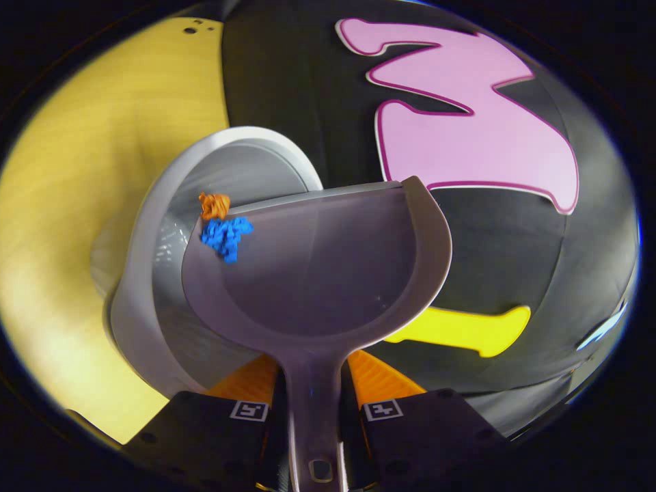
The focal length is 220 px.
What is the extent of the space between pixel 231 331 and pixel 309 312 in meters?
0.058

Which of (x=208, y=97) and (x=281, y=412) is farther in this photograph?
(x=208, y=97)

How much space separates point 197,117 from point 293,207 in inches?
17.83

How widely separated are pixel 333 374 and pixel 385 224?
0.133m

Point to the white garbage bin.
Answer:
(172, 273)

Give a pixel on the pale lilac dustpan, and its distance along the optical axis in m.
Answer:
(316, 266), 0.171 m

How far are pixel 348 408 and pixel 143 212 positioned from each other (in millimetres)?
152

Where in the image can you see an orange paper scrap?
(214, 204)

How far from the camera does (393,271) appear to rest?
16.1 cm

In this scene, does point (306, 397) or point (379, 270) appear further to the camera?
point (379, 270)

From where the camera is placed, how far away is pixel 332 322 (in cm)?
14.9

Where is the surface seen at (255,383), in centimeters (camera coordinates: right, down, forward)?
(-3.4, 7.6, 8.2)

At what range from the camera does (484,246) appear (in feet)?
1.001

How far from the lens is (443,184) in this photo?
305mm

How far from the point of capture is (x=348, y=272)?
166 millimetres

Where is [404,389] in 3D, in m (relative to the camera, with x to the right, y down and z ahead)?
(0.037, 0.074, 0.076)

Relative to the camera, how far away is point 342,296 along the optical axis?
6.23 inches

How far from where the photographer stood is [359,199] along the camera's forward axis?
7.45 inches

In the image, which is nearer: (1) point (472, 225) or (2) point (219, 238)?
(2) point (219, 238)

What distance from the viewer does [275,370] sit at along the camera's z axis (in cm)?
9.9
